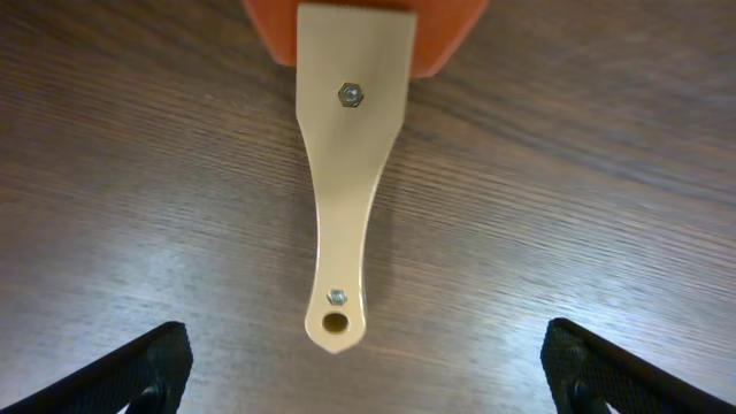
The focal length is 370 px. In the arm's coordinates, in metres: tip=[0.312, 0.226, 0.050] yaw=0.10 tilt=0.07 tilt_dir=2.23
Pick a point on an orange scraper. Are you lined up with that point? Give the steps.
Orange scraper: pixel (359, 45)
Where the gripper would land: (372, 232)
Offset right in the image ≈ -0.004 m
Offset up in the image ≈ 0.070 m
Image right, in the arm's axes = (cos(yaw), sin(yaw)) = (cos(0.10), sin(0.10)) = (0.995, 0.100)
Image up, in the arm's axes = (-sin(yaw), cos(yaw)) = (-0.100, 0.995)
Move = offset right × image right + offset up × image up = -0.004 × (0.995, 0.100) + 0.070 × (-0.100, 0.995) = (-0.011, 0.069) m
Goal = tip + move = (0.312, 0.226) + (-0.011, 0.069) = (0.301, 0.295) m
Length of the move = √((-0.011)² + 0.069²) = 0.070 m
Lined up (within 0.02 m)? 0.070 ≥ 0.02, so no
